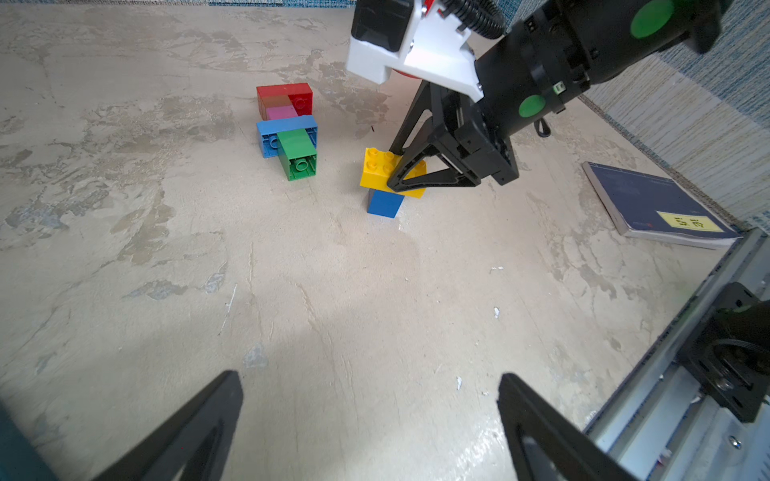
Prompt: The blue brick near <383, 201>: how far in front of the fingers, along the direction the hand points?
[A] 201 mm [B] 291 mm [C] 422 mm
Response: A

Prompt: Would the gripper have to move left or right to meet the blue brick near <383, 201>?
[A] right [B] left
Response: A

